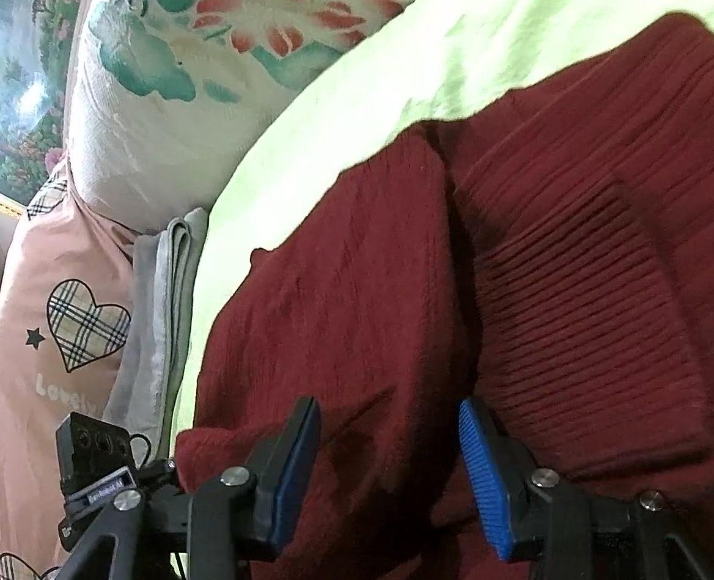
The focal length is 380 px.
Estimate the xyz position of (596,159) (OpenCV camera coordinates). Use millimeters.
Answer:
(76, -44, 98)

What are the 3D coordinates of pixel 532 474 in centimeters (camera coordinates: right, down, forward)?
(4.0, 4.3, 7.2)

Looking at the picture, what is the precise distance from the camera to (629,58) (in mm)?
89

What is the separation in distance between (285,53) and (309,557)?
1.515ft

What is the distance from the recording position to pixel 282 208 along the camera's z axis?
371 mm

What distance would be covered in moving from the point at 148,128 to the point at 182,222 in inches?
7.16

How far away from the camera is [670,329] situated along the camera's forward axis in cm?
7.0

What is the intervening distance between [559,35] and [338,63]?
277 millimetres

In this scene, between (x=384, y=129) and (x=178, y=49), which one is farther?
(x=178, y=49)

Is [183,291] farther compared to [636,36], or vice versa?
[183,291]

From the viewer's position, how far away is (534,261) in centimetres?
11.0

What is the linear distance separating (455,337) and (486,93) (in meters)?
0.157

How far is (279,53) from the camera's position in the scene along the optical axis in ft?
1.217

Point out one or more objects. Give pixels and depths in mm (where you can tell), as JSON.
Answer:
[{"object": "ribbed panel", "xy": [593, 298], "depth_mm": 92}, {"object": "garment", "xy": [343, 298]}, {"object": "pink pillow", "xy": [37, 286]}]

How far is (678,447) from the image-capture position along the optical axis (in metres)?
0.054

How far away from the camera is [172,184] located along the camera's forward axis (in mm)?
585

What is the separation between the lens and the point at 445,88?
214 millimetres

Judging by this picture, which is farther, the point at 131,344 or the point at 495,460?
the point at 131,344
